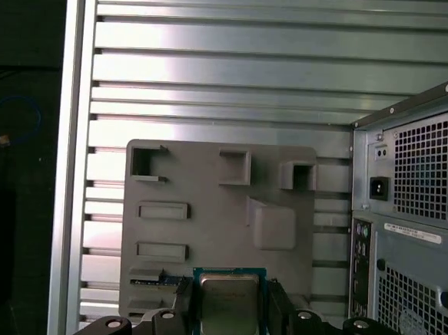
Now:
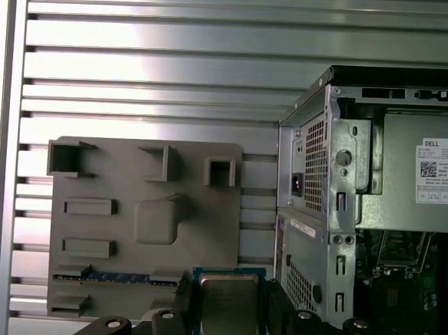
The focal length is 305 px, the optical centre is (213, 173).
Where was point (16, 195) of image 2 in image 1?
[85, 199]
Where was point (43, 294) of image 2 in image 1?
[115, 299]
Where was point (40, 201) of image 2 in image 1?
[109, 204]
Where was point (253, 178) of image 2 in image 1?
[326, 181]
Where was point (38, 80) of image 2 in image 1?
[106, 83]
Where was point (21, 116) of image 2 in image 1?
[89, 119]
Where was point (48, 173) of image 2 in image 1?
[127, 177]
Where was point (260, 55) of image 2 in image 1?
[331, 58]
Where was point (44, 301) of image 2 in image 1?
[116, 306]
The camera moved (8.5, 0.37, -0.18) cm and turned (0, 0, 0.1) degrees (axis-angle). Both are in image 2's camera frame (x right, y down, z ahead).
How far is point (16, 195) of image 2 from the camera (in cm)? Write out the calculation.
In image 1: (85, 199)
Lens distortion: small
Without the rotation = (85, 199) rotated by (0, 0, -0.1) degrees = (85, 199)
Shift in x = 85 - 16 = 69 px
Pixels from centre = 85 - 213 = -128 px
Depth = (focal length × move right - pixels from centre × move ahead) / shift = (305 × 8.5 - (-128) × (-0.18)) / 69 = (2592.5 - 23.04) / 69 = 2569.46 / 69 = 37.2 cm
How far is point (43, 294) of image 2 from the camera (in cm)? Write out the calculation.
In image 1: (115, 299)
Lens distortion: small
Without the rotation = (115, 299) rotated by (0, 0, -0.1) degrees = (115, 299)
Shift in x = 115 - 43 = 72 px
Pixels from centre = 115 - 213 = -98 px
Depth = (focal length × move right - pixels from centre × move ahead) / shift = (305 × 8.5 - (-98) × (-0.18)) / 72 = (2592.5 - 17.64) / 72 = 2574.86 / 72 = 35.8 cm
